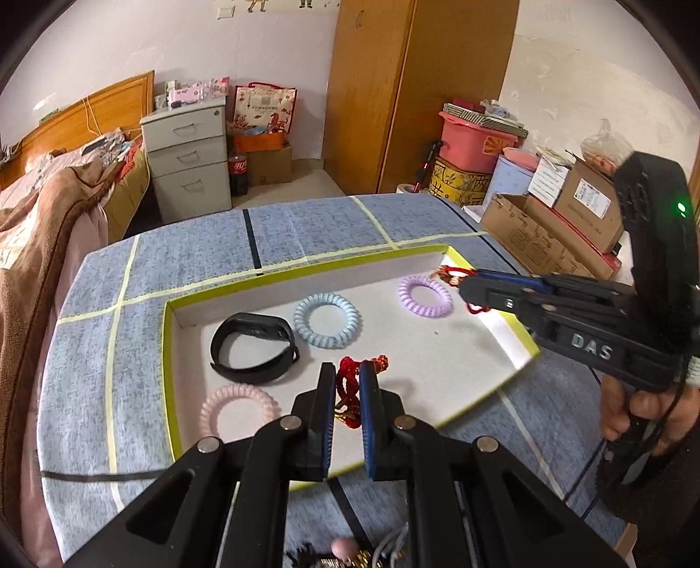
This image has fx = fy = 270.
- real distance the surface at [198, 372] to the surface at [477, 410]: 22 centimetres
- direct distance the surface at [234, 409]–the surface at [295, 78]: 175 centimetres
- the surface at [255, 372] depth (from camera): 17 centimetres
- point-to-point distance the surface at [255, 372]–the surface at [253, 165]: 148 centimetres
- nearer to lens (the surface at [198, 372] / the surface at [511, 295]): The surface at [511, 295]
